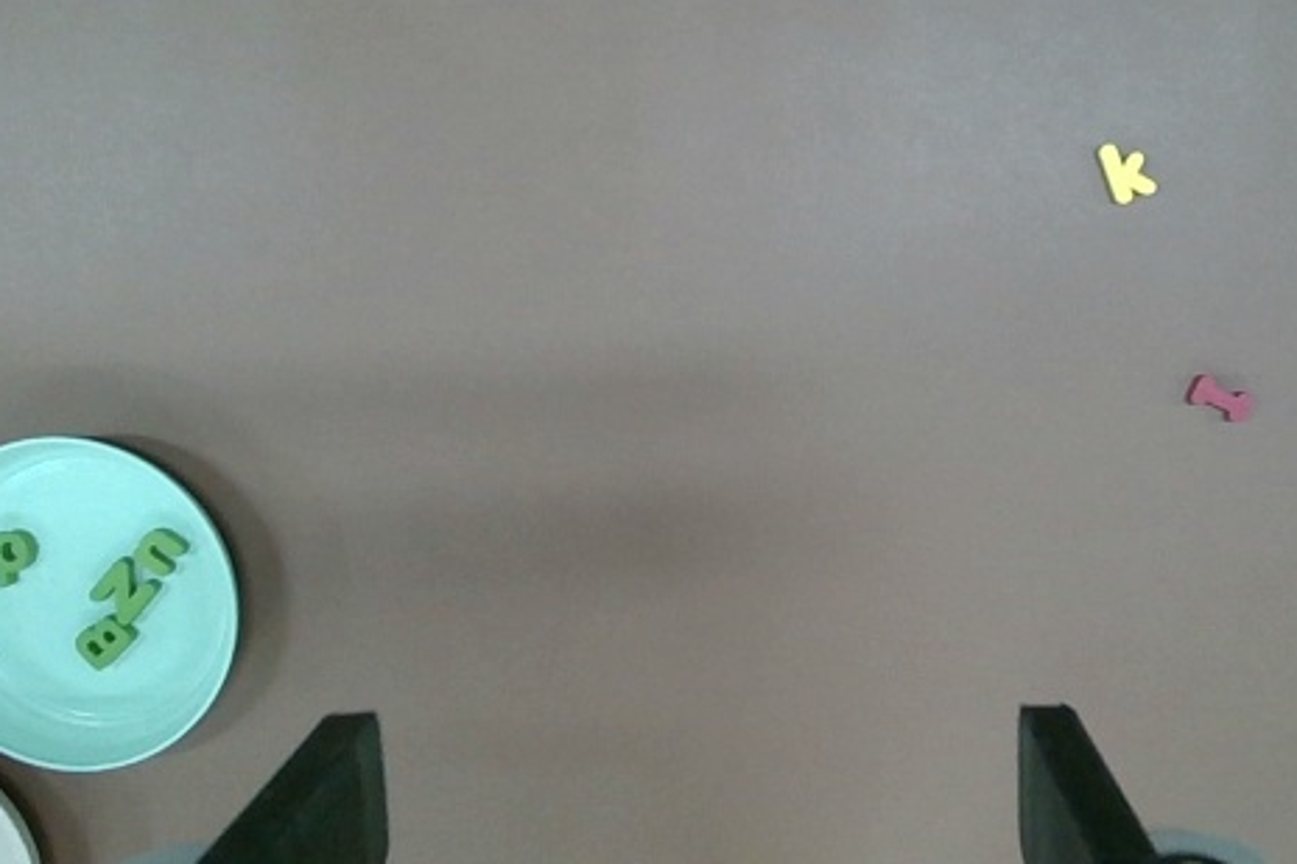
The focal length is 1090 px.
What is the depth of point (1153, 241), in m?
0.595
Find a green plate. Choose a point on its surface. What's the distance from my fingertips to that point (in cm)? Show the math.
Where the fingertips would meet: pixel (703, 725), depth ≈ 16.4 cm
Green plate: pixel (43, 694), depth ≈ 63.6 cm
Ahead = object depth − fingertip depth = 63.6 − 16.4 = 47.2 cm
Right of the fingertips ≈ -42.4 cm
Down from the fingertips ≈ 15.6 cm
Straight-line distance = √(ahead² + right² + down²) = √(47.2² + (-42.4)² + 15.6²) = 65.3 cm
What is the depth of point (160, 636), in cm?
63.2
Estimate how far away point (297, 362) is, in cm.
62.3
